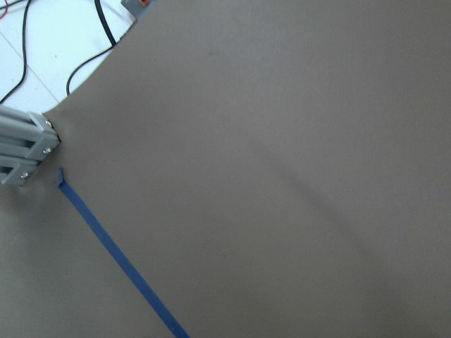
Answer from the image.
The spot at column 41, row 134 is 3cm above the tabletop.
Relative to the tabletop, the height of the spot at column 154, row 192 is 0cm.
